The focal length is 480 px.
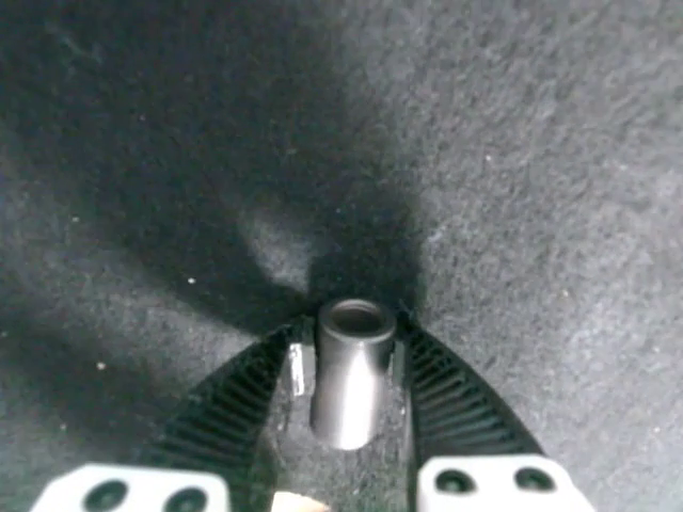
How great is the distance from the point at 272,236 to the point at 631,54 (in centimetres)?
9.1

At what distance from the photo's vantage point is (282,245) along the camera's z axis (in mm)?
127

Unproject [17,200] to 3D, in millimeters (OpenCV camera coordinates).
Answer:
(-80, -12, 122)

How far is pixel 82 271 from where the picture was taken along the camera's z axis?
5.21 inches

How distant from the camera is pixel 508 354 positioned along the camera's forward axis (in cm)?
14.1

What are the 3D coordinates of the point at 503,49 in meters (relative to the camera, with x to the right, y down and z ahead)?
(0.036, -0.042, 0.104)

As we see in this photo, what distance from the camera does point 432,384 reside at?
0.102 meters

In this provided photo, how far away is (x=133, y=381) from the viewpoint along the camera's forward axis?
0.491 feet

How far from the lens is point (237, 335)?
14.1 cm

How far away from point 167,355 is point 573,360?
119 mm

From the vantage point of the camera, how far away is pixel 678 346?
0.138 metres

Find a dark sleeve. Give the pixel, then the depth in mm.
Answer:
(351, 376), 117 mm

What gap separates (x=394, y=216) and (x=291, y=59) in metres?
0.044

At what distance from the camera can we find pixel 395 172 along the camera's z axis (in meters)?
0.117

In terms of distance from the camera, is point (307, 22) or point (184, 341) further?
point (184, 341)

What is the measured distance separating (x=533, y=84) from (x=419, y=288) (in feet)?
0.186
